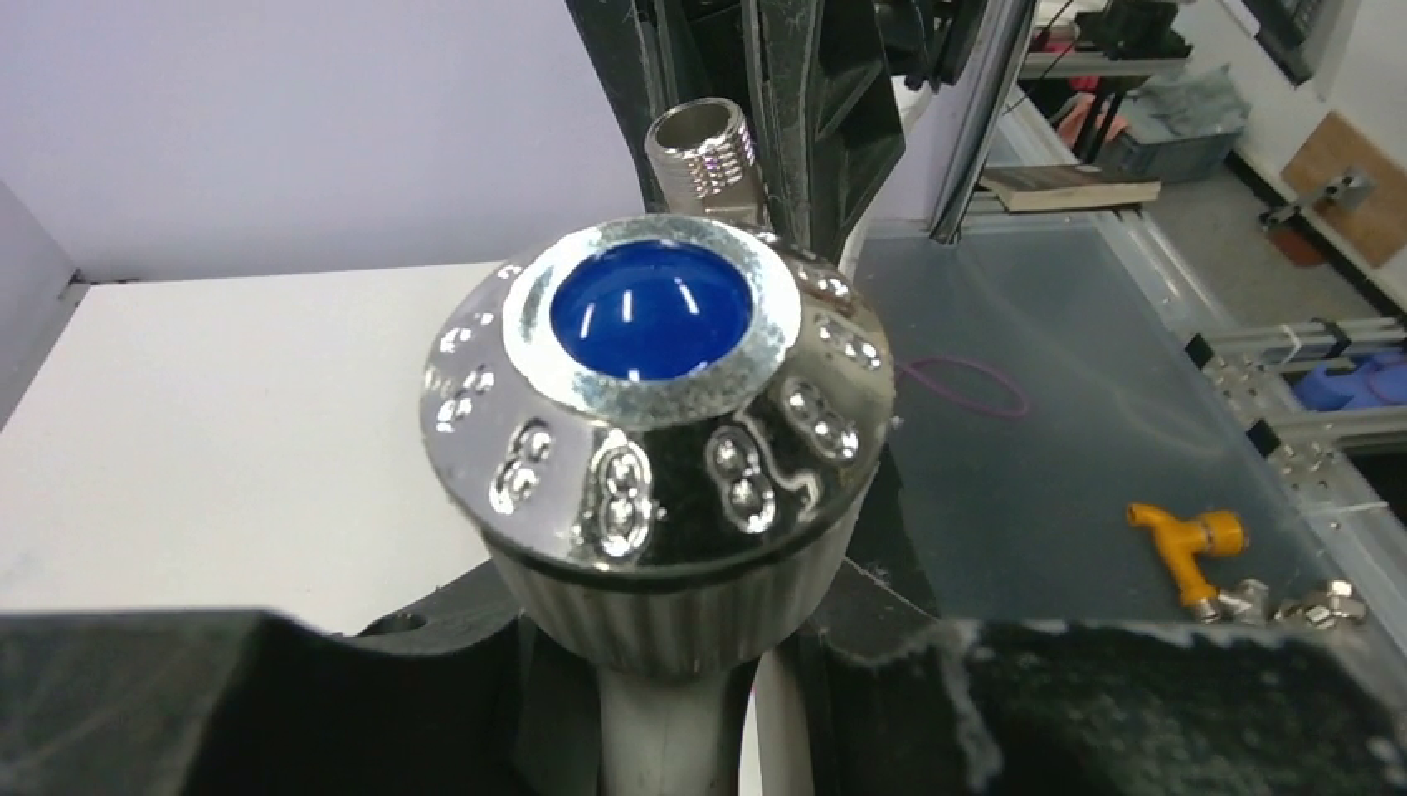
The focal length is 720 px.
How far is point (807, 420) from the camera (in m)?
0.060
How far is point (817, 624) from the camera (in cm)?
7.3
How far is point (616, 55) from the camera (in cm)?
17.8
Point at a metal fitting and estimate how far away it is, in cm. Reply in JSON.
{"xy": [701, 150], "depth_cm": 13.7}
